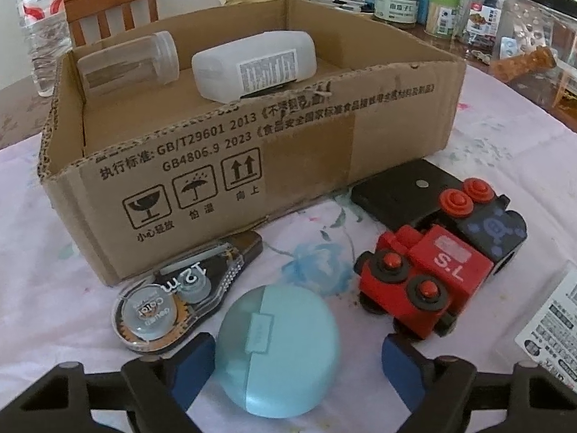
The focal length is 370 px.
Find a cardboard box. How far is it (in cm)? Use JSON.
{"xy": [255, 158], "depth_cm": 17.2}
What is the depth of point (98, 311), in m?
0.170
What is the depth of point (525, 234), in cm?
17.1
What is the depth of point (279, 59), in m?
0.258
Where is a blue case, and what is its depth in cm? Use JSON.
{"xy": [277, 359], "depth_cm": 13.2}
